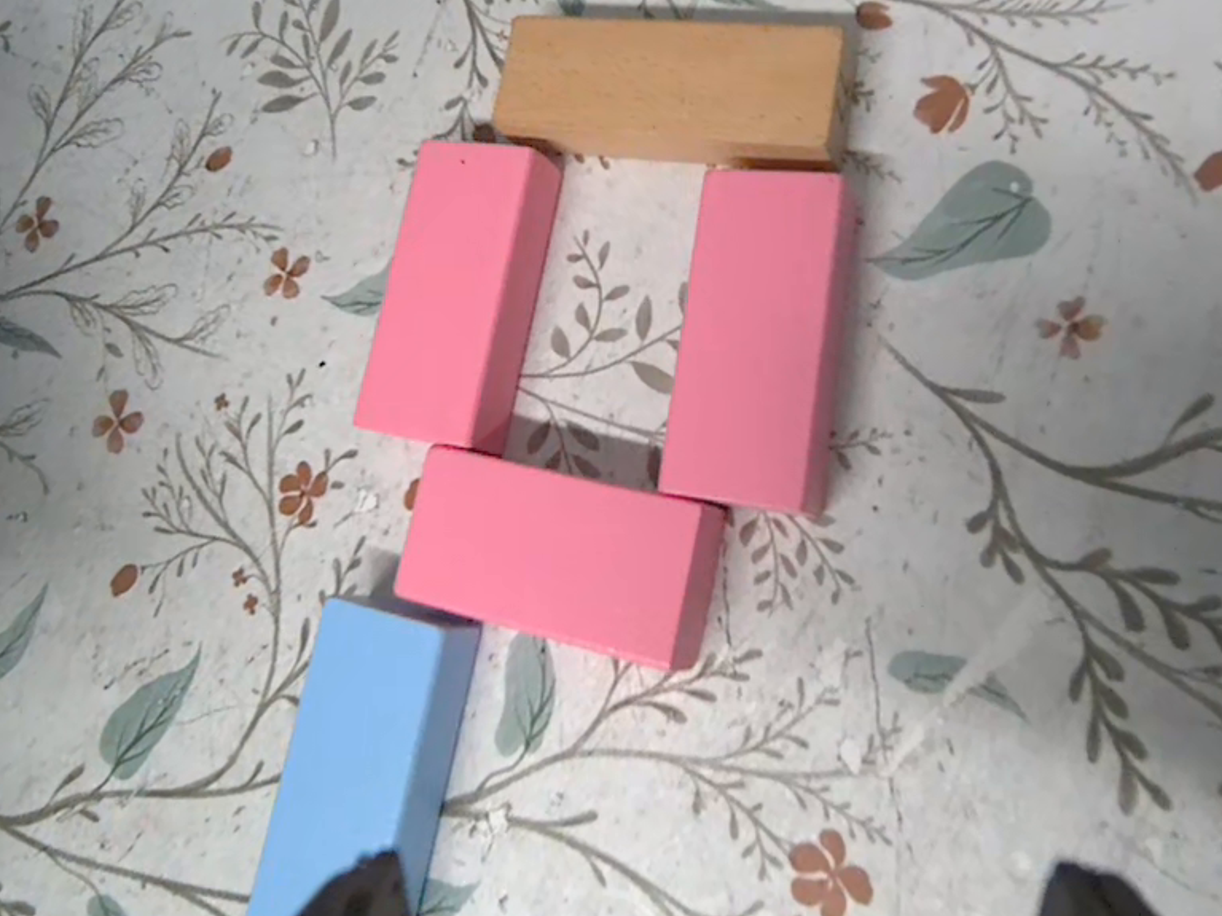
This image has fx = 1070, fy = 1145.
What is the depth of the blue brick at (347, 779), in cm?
21.3
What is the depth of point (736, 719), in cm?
20.1
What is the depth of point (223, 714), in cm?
23.4
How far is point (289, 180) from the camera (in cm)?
26.2
